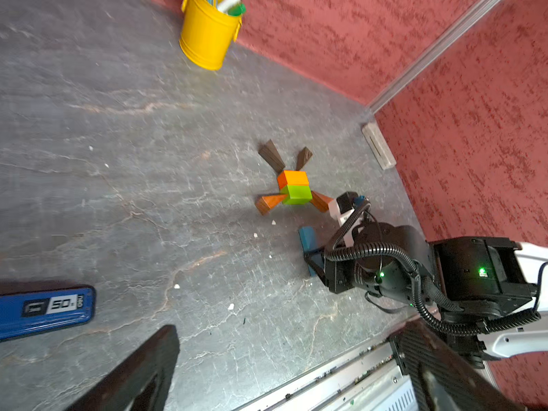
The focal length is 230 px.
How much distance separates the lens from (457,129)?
715 mm

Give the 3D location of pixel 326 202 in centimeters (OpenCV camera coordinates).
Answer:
(11.8, -0.6, 50.1)

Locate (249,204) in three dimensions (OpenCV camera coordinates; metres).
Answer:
(-0.043, -0.002, 0.429)

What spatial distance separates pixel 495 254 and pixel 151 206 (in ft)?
1.407

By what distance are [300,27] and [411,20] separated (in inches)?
13.84

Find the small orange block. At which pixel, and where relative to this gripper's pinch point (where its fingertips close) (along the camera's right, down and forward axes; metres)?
(294, 177), offset (0.036, -0.103, 0.381)

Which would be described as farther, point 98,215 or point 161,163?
point 161,163

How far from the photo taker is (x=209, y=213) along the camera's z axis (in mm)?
382

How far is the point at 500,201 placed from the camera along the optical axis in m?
0.621

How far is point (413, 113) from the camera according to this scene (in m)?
0.837

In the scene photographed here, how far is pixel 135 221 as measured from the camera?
0.324m

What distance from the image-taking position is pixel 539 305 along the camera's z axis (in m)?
0.210

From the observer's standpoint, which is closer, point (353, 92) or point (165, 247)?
point (165, 247)

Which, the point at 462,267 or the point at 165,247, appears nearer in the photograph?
the point at 462,267

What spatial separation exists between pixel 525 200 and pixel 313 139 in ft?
1.972

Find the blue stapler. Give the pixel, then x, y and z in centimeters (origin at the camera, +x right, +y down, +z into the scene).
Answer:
(28, 313), at (-20.8, 8.6, 21.5)

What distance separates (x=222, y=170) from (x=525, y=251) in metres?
0.429

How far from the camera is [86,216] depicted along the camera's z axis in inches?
11.76

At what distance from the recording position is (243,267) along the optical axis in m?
0.375
